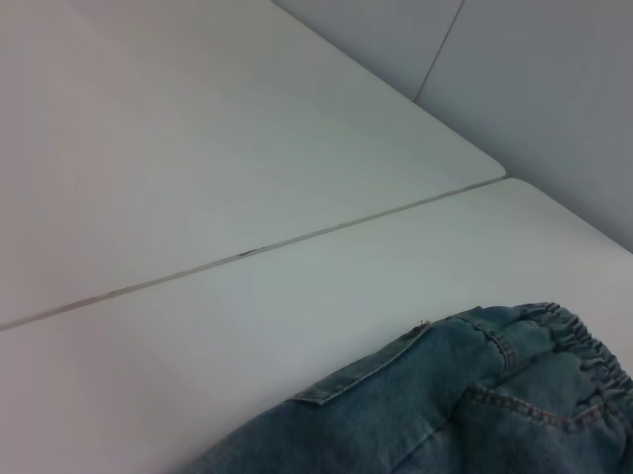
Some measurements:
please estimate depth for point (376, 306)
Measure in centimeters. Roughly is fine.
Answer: 47
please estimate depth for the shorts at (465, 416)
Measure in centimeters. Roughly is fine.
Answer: 35
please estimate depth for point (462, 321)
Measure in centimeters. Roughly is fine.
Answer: 39
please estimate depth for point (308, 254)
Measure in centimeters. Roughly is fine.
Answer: 49
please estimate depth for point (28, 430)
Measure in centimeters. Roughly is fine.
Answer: 30
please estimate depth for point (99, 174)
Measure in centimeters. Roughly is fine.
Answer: 48
